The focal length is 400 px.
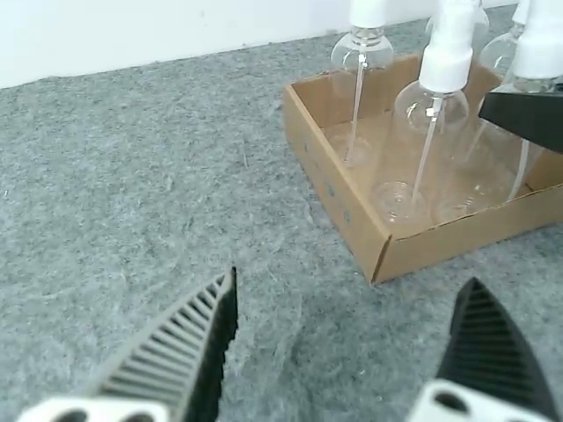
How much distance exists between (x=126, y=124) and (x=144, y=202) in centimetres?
9.7

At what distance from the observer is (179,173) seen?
311 mm

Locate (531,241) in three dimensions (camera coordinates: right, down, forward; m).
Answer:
(0.164, 0.019, 0.260)

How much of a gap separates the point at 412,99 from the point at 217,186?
15.3cm

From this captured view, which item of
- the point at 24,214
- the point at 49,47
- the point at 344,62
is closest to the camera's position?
the point at 344,62

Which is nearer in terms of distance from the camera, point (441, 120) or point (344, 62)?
point (441, 120)

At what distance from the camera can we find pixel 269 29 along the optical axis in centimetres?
42.0

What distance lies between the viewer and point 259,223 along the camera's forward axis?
10.93 inches

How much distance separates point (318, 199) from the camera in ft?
0.951

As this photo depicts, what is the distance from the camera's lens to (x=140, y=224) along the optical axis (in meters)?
0.280

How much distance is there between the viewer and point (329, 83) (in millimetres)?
303

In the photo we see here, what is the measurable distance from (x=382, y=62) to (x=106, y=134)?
0.765ft

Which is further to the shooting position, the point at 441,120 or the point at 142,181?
the point at 142,181

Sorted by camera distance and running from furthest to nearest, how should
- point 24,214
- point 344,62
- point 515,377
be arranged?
1. point 24,214
2. point 344,62
3. point 515,377

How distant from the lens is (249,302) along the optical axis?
24.0 cm

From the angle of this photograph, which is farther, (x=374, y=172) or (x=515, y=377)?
(x=374, y=172)

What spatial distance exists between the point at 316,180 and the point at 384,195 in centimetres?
5.2

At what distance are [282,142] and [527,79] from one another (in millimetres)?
181

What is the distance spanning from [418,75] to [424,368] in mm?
233

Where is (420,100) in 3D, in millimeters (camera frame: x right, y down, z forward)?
(73, -58, 208)

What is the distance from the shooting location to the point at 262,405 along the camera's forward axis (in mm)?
205

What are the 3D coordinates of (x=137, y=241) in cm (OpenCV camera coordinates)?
(-9.7, 2.0, 27.1)

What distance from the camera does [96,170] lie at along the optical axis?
12.37 inches
